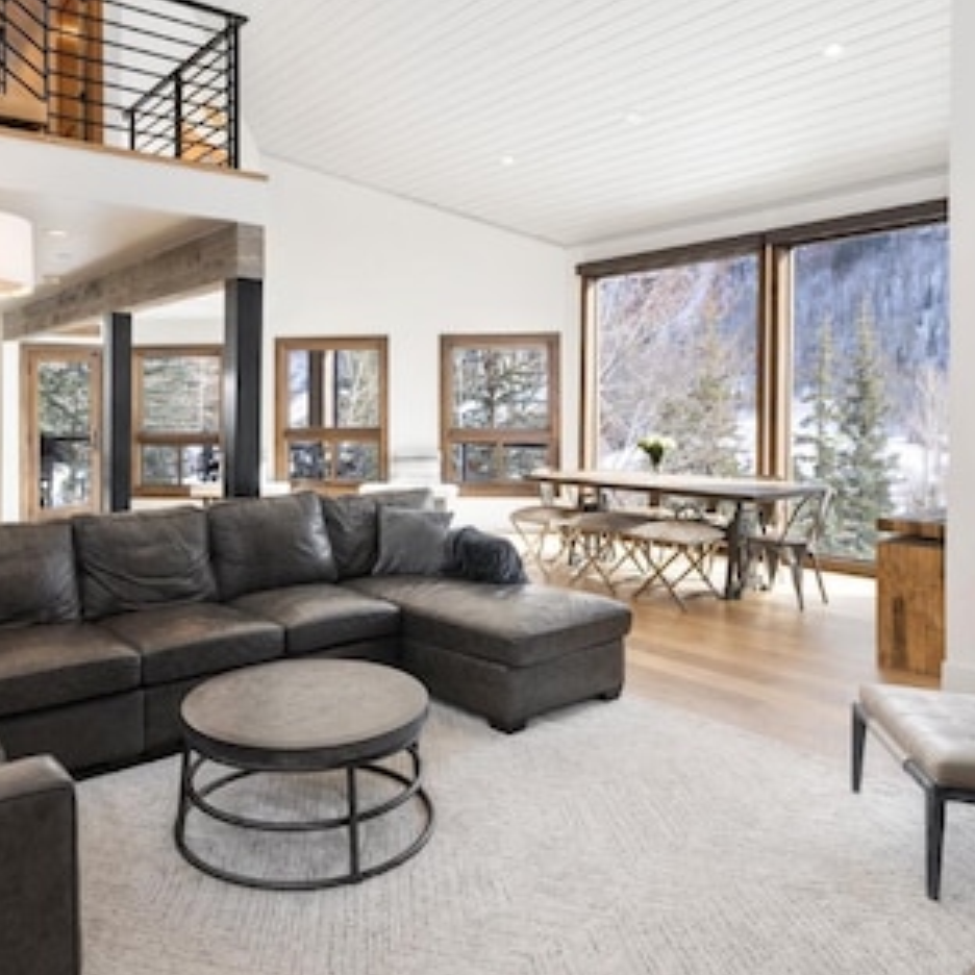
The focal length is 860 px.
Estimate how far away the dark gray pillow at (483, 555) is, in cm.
416.8
